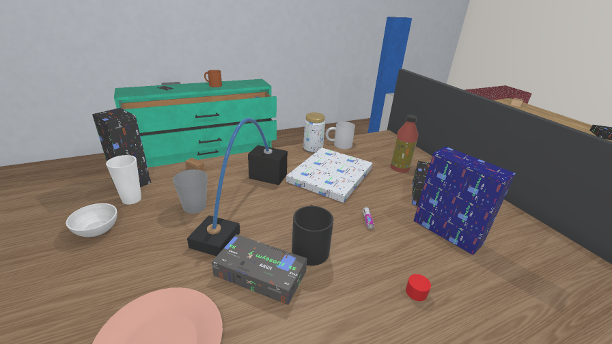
### Which of the two, the spot at x=262, y=286 or the battery at x=368, y=218, is further from the camera? Answer in a sentence.
The battery at x=368, y=218 is the more distant one.

### At what distance from the camera does the box at x=260, y=268 appear? Tell me briefly.
Somewhere near 23.8 in.

### Quick check: how far is the battery at x=368, y=218 from the jar at x=313, y=132? Answer in a sentence.
It comes to 15.8 in.

